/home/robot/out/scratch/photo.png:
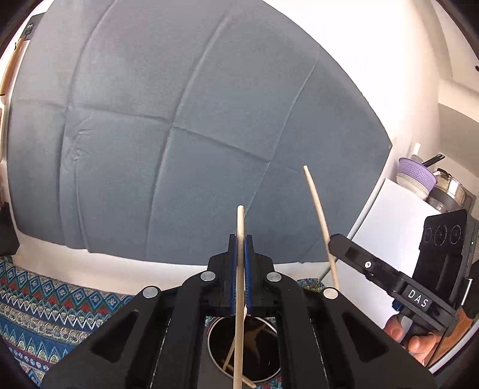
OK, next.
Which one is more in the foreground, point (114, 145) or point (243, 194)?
Closer: point (114, 145)

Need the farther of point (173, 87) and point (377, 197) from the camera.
Point (377, 197), by depth.

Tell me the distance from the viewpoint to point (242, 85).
Roughly 10.9 inches.

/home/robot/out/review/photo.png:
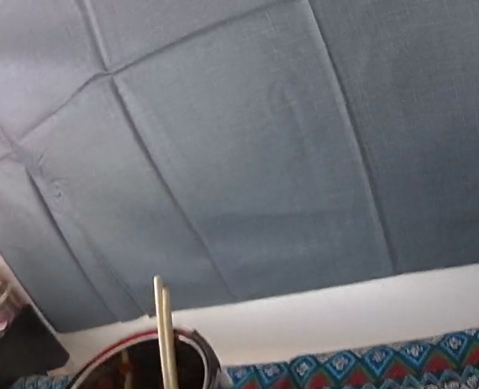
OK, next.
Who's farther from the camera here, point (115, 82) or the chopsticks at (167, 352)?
Point (115, 82) is farther.

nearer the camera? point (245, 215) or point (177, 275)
Point (245, 215) sits closer.

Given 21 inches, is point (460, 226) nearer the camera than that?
Yep.

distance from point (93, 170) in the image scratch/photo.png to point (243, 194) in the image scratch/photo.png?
Looks like 11.7 inches.

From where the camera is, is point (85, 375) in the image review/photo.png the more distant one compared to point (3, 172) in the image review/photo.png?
Nope.

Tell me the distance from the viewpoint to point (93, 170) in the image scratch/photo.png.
Looks like 9.5 inches.

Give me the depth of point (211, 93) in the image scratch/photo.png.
It's about 10.5 inches away.

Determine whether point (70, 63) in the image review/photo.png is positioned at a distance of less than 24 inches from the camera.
Yep.

